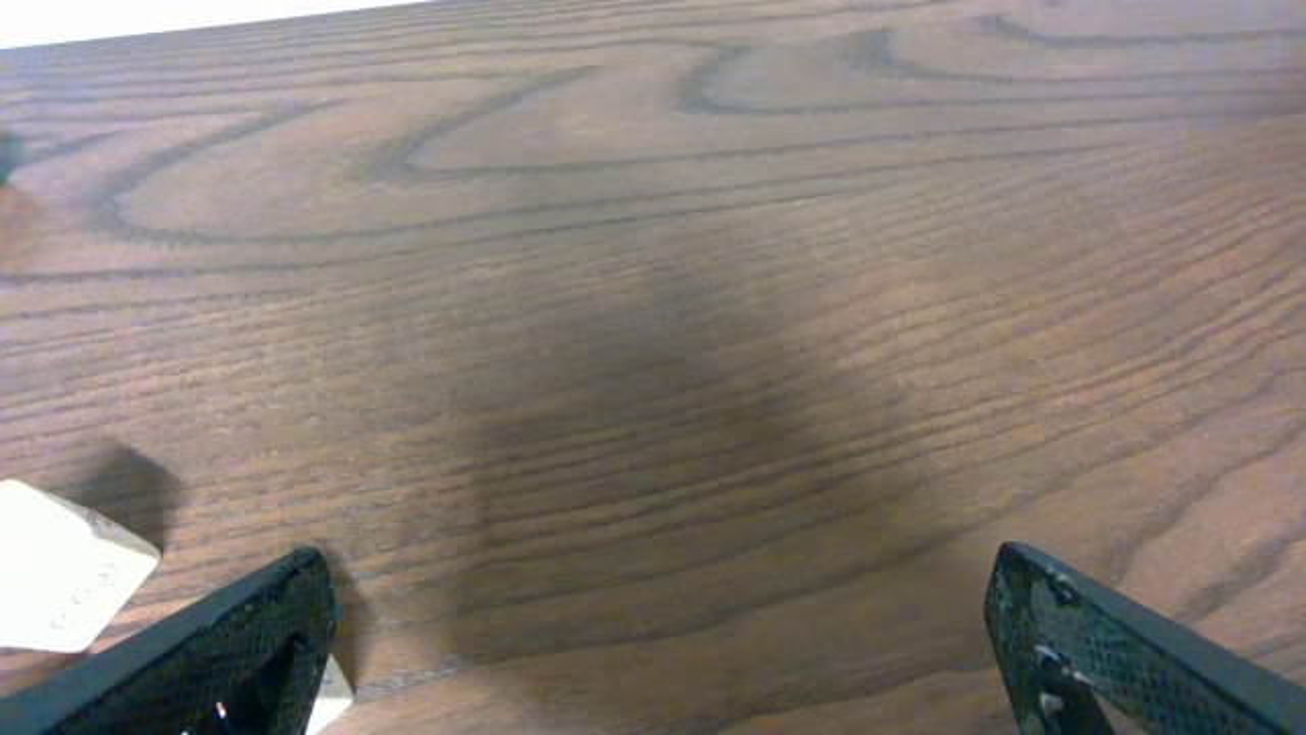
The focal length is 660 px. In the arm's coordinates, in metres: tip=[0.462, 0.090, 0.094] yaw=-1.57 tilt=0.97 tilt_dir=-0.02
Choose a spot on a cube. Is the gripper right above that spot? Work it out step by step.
Cube: at (74, 560)
Spot straight below the gripper: (635, 681)
Error right in the image: about -0.140 m
Error up in the image: about 0.021 m
Image right, in the arm's axes = (cos(yaw), sin(yaw)) = (cos(-1.57), sin(-1.57)) = (0.001, -1.000)
Image up, in the arm's axes = (-sin(yaw), cos(yaw)) = (1.000, 0.001)
Move = error right * image right + error up * image up = -0.140 * (0.001, -1.000) + 0.021 * (1.000, 0.001) = (0.021, 0.140) m
Goal = tip + move = (0.462, 0.090) + (0.021, 0.140) = (0.483, 0.230) m
Distance to move = sqrt(0.021^2 + 0.140^2) = 0.142 m
Lined up (within 0.02 m)? 0.142 >= 0.02, so no
